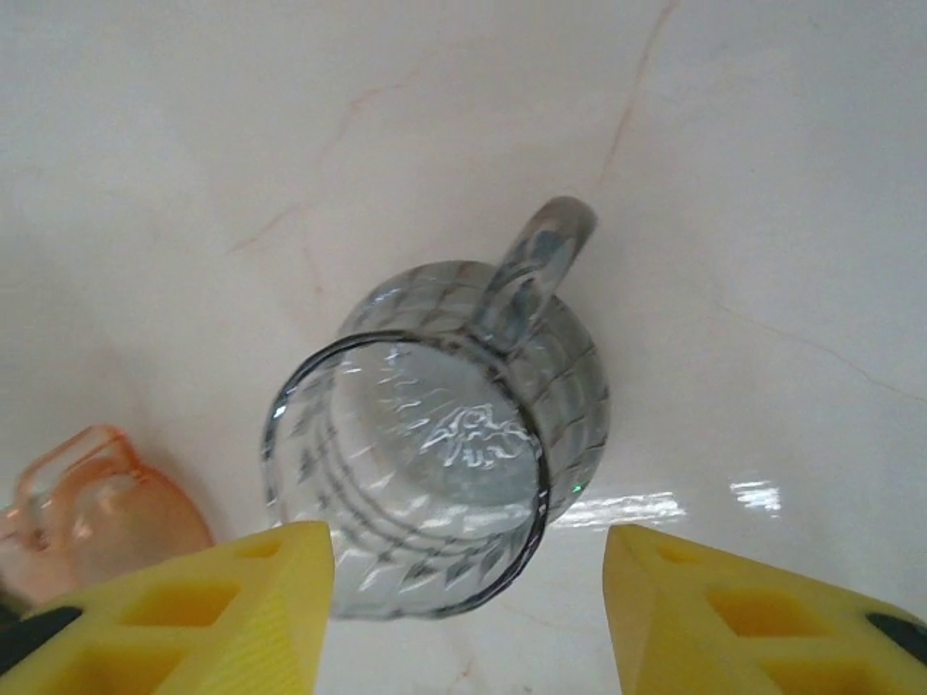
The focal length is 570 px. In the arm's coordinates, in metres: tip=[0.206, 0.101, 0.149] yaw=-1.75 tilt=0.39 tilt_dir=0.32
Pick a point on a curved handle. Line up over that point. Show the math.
Curved handle: pixel (545, 232)
Going straight down, the gripper lands at: (534, 388)
Gap right in the picture ≈ 0.004 m
Gap up in the picture ≈ 0.062 m
Picture right, in the arm's axes = (cos(yaw), sin(yaw)) = (cos(-1.75), sin(-1.75)) = (-0.178, -0.984)
Picture up, in the arm's axes = (-sin(yaw), cos(yaw)) = (0.984, -0.178)
Move = gap right × picture right + gap up × picture up = 0.004 × (-0.178, -0.984) + 0.062 × (0.984, -0.178) = (0.060, -0.015) m
Target = tip + move = (0.206, 0.101) + (0.060, -0.015) = (0.266, 0.086) m
Length of the move = √(0.060² + (-0.015)²) = 0.062 m
Lined up to begin with (within 0.02 m)? 0.062 ≥ 0.02, so no
